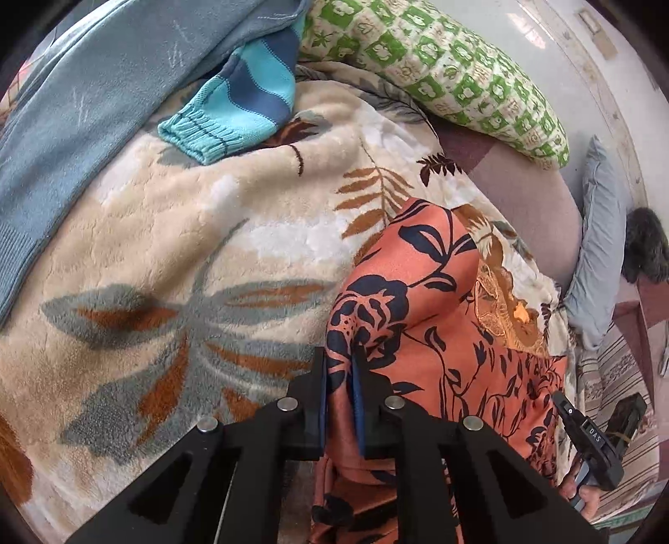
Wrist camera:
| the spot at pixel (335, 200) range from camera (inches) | 7.3 |
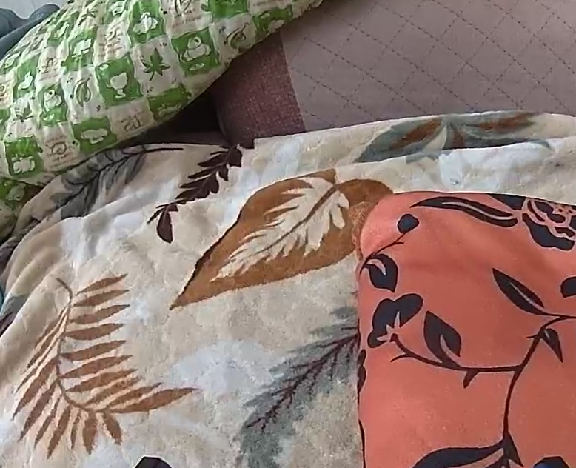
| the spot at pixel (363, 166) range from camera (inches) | 13.8 |
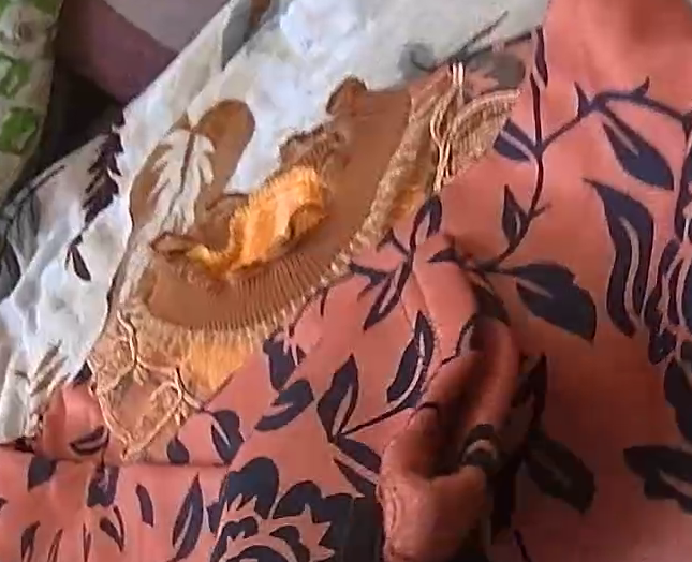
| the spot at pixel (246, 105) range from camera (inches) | 14.0 |
